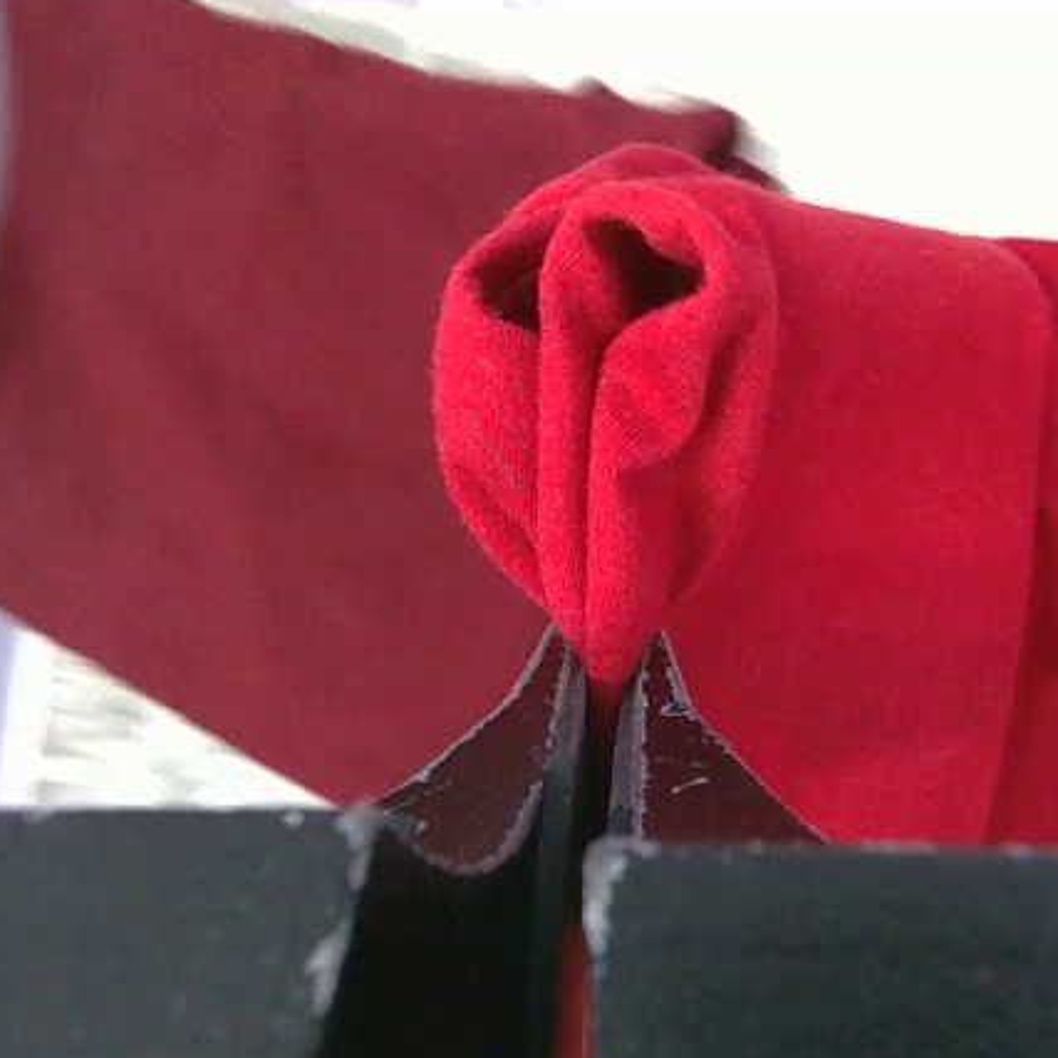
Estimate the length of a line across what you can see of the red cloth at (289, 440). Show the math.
Real span: about 19.9 cm
Endpoints: (225, 736), (374, 58)
Span in the image = sqrt((374 - 225)^2 + (736 - 58)^2) = 694 px
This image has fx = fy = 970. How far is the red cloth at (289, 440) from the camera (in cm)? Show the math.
Distance = focal length * real span / span in the image = 970 * 19.9 / 694 = 27.8 cm
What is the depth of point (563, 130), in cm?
24.6
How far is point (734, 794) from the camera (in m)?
0.084
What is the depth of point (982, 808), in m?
0.197
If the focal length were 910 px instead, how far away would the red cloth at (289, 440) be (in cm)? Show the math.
Distance = focal length * real span / span in the image = 910 * 19.9 / 694 = 26.1 cm
